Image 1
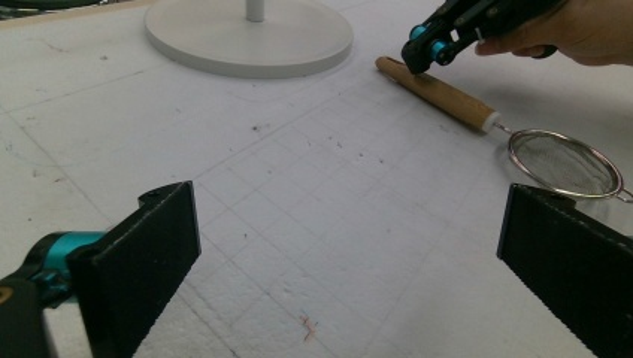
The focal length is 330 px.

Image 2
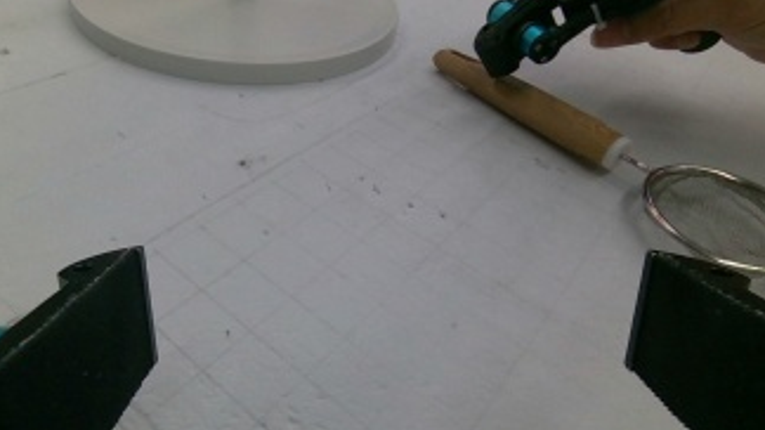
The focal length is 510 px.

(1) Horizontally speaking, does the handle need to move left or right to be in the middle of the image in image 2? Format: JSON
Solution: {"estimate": "left"}
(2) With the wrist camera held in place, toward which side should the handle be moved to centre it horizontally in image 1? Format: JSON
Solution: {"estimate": "left"}
